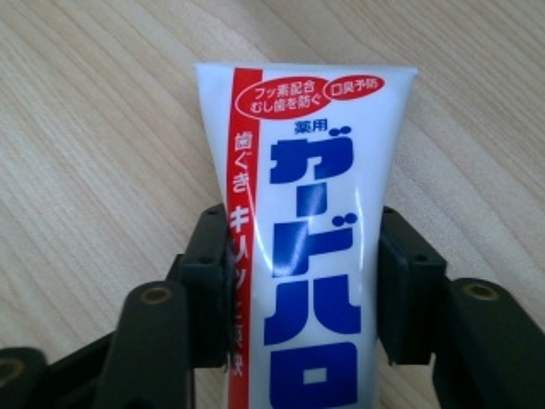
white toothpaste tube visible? yes
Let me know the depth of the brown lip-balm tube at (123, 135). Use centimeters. I can't see the brown lip-balm tube here.
